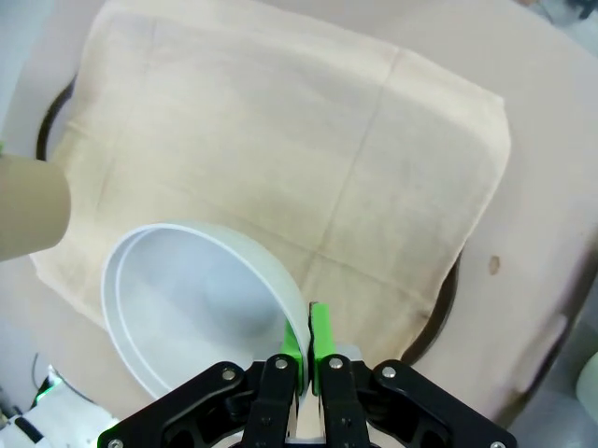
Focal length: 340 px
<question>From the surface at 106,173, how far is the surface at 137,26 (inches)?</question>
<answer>~6.1 inches</answer>
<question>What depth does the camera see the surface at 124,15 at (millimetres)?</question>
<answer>~275 millimetres</answer>
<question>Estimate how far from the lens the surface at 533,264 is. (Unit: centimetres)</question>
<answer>~21.5 centimetres</answer>
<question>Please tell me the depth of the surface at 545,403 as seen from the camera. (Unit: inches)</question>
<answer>~8.7 inches</answer>
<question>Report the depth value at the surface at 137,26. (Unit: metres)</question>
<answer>~0.275 metres</answer>
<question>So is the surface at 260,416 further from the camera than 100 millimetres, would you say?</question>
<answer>no</answer>
